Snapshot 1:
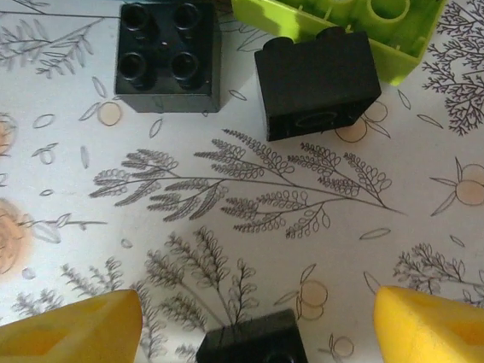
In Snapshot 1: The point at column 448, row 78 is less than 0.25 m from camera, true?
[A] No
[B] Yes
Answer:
B
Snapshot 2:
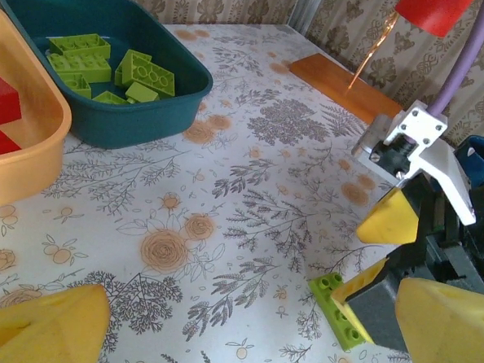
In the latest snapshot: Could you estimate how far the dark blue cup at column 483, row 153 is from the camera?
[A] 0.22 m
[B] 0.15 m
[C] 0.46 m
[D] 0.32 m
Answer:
C
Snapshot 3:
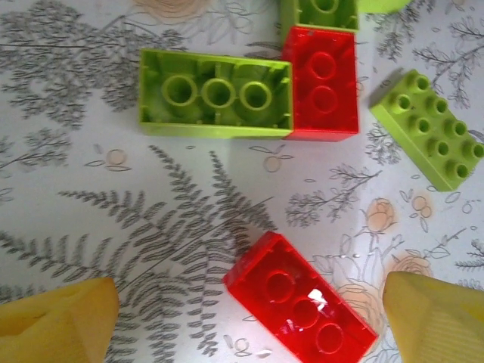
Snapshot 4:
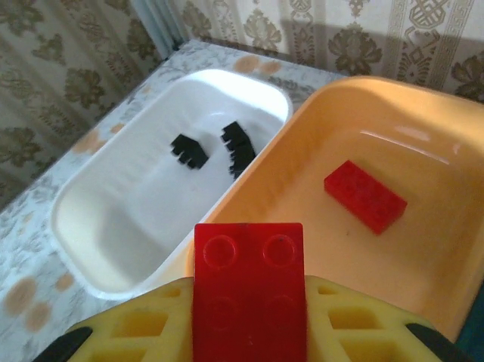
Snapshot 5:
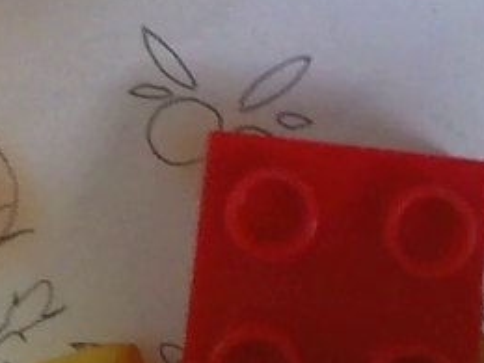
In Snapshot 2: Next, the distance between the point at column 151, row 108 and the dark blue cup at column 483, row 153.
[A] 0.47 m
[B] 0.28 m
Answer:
A
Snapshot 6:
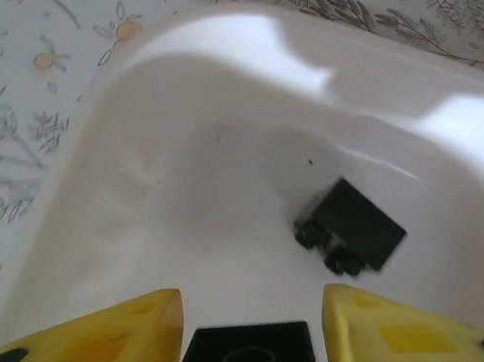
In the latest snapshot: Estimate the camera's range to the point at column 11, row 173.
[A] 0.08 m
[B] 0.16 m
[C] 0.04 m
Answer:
B
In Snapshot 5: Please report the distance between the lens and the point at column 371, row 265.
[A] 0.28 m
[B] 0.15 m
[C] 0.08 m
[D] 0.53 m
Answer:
C
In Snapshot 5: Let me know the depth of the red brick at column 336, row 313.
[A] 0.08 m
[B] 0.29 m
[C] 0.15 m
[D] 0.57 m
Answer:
A
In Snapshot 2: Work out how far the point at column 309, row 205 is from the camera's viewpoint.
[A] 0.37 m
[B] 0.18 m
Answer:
A
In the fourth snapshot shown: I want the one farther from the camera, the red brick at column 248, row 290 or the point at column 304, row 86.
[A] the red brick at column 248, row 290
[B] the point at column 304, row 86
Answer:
B
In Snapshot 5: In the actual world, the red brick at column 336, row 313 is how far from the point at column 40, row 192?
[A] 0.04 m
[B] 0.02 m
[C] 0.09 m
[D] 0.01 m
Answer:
A
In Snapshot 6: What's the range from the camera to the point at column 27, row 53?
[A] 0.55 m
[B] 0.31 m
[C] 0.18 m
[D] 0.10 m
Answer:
C
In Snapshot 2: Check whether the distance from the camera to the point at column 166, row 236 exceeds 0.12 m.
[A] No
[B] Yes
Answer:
B
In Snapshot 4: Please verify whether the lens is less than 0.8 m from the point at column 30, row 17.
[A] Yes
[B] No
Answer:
A
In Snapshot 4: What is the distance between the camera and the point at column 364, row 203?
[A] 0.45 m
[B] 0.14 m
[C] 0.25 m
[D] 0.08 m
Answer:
C
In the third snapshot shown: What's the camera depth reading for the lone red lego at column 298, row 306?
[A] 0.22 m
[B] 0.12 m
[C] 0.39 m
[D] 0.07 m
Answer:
B
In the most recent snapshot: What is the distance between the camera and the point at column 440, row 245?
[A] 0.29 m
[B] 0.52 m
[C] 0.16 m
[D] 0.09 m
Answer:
C
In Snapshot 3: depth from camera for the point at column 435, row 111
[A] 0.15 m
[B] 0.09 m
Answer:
A
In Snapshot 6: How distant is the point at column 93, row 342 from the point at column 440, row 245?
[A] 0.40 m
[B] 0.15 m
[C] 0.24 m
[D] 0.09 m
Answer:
B
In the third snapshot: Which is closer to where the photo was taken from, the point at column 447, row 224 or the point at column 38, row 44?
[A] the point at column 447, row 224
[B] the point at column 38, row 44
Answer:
B
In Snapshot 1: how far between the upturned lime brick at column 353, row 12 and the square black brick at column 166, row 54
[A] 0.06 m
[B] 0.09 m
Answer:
A
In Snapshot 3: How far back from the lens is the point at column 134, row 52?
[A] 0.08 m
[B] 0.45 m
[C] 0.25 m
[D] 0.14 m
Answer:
D
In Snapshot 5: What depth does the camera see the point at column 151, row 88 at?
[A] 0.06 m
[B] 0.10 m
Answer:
B
